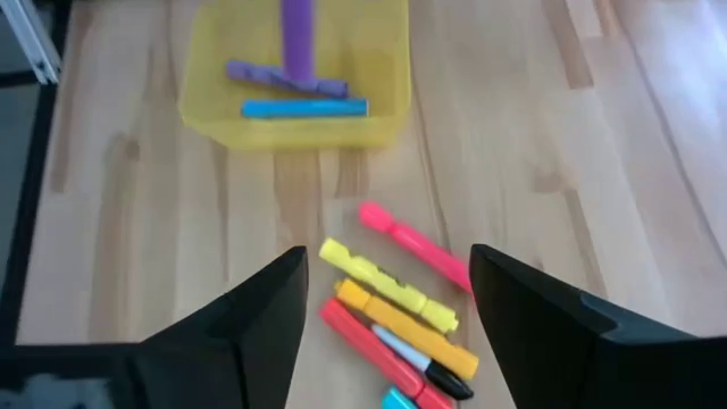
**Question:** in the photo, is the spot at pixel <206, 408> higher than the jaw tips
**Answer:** No.

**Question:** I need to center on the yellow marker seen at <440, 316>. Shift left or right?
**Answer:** From what I can see, right.

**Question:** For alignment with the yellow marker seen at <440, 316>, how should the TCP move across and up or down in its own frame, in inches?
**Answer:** Go 1.9 in right and 4.9 in down.

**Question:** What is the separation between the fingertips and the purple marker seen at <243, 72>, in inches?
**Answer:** I'd put it at 12.3 in.

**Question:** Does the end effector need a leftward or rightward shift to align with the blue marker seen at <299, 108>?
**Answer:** Pretty sure it's left.

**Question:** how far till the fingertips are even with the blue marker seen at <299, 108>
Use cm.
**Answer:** Around 24.9 cm forward.

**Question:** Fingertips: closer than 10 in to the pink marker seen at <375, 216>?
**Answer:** yes

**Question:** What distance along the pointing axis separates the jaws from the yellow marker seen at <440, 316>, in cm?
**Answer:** 13.7 cm or so.

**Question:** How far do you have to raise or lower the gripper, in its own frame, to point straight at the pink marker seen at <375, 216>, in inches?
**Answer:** Move 2.5 in down.

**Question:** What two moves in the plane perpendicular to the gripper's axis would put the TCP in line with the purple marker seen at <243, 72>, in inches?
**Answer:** Go 4.9 in left and 1.9 in up.

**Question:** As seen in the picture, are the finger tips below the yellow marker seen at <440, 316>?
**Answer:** No.

